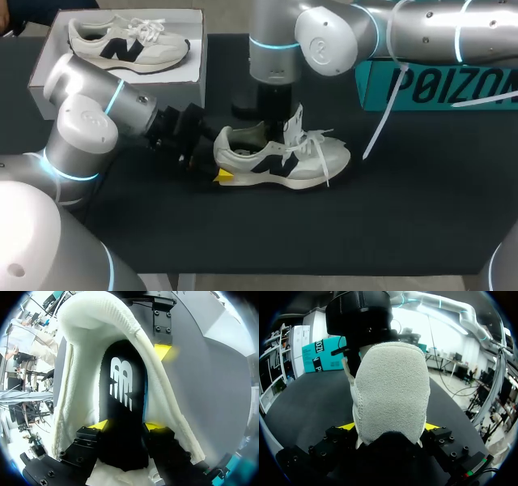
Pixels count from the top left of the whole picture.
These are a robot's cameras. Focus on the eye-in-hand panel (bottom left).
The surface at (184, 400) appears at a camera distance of 0.114 metres.
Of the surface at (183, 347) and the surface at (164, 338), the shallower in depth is the surface at (164, 338).
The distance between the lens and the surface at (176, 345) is 0.119 metres.
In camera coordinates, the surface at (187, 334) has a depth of 0.113 metres.
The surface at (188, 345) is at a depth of 0.113 metres.
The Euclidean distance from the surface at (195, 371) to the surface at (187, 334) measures 0.073 metres.
